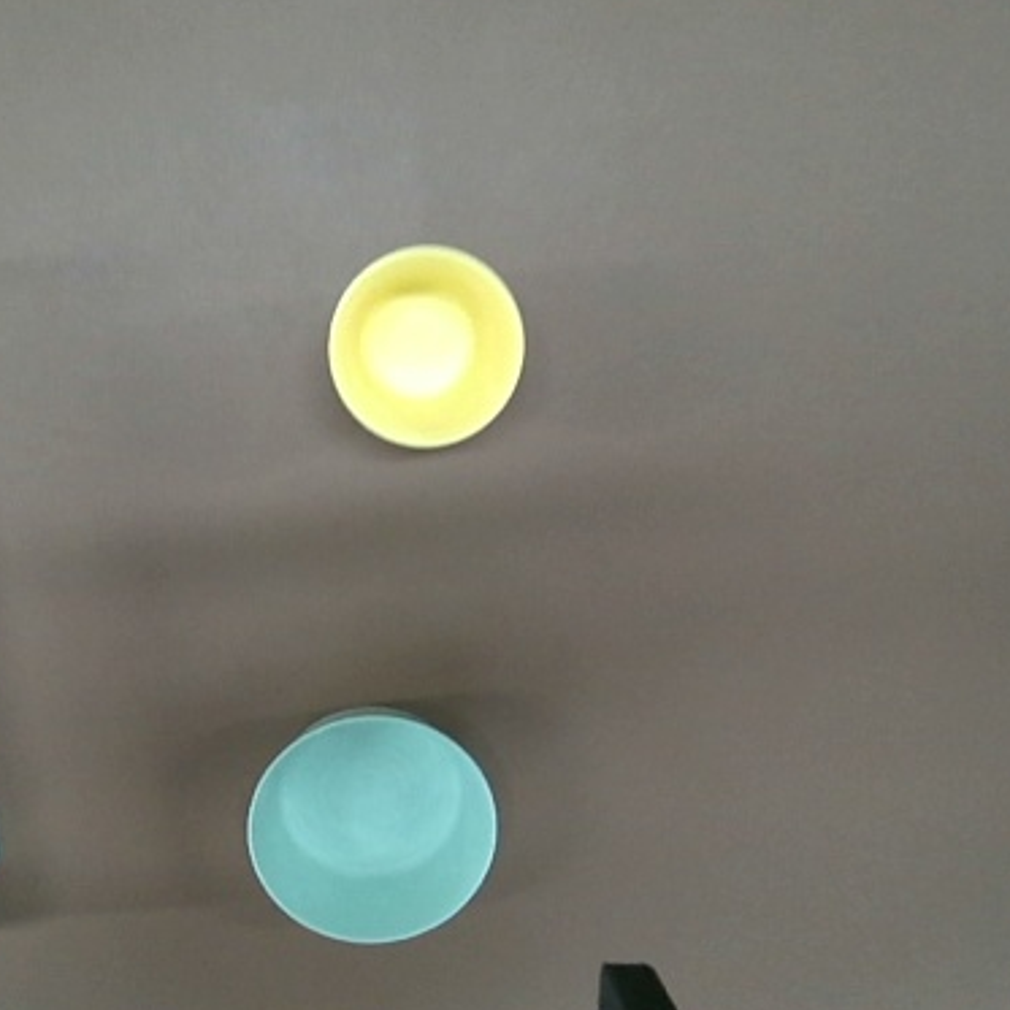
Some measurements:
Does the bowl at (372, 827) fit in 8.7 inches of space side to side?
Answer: Yes.
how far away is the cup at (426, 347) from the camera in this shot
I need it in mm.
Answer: Roughly 476 millimetres from the viewpoint.
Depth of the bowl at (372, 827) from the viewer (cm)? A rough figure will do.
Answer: That's 55 centimetres.
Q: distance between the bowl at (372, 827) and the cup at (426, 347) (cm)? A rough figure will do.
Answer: About 25 centimetres, straight-line.
